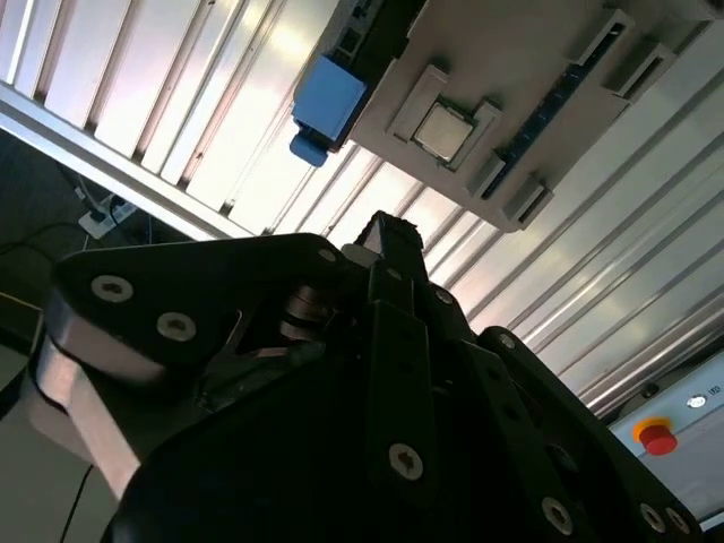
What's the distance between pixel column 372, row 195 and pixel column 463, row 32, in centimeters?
13.4 centimeters
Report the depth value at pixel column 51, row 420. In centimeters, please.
8.3 centimeters
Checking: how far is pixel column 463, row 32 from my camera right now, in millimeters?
298 millimeters
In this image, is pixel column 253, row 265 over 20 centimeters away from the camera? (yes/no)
No
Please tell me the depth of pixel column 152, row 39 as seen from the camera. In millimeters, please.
316 millimeters
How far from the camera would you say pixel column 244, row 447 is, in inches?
2.6 inches
